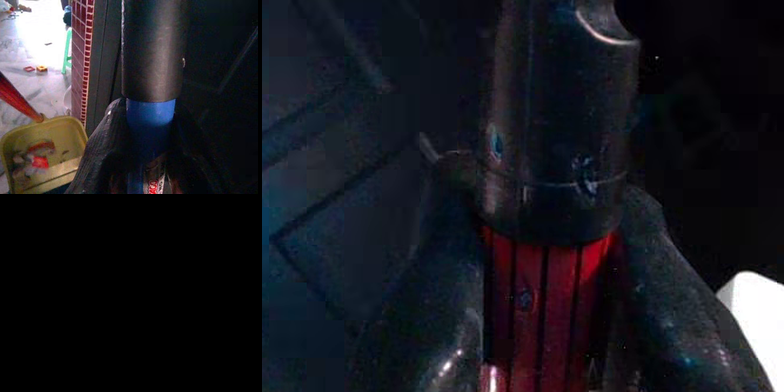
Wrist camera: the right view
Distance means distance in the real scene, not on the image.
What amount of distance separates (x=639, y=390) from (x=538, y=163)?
1.27 inches

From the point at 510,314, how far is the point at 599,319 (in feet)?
0.05

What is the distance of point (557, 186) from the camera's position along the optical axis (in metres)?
0.07

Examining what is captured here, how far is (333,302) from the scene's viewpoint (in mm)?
622

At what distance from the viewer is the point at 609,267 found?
7.5 centimetres

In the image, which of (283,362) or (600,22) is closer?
(600,22)

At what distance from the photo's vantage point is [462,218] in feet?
0.24

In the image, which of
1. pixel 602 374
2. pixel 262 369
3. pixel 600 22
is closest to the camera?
pixel 600 22

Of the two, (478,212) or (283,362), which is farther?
(283,362)

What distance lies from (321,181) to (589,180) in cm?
63.7

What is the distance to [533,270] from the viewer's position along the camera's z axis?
7.0 centimetres

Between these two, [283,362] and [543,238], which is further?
[283,362]

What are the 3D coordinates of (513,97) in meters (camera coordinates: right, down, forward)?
(-0.001, -0.013, 0.063)

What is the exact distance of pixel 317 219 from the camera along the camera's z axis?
62.7 cm

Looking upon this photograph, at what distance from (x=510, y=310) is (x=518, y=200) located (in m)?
0.02

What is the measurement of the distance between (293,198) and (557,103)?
634 millimetres

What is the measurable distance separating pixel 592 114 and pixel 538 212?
15 mm

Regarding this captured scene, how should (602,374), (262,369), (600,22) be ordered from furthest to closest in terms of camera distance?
(262,369), (602,374), (600,22)

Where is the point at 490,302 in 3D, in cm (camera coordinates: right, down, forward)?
(-0.5, 1.6, 7.6)

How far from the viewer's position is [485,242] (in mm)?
73

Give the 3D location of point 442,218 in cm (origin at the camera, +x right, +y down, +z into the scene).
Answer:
(-1.2, 0.3, 7.4)

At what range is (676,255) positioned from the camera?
7.3cm

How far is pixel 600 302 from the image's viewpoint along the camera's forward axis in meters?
0.08
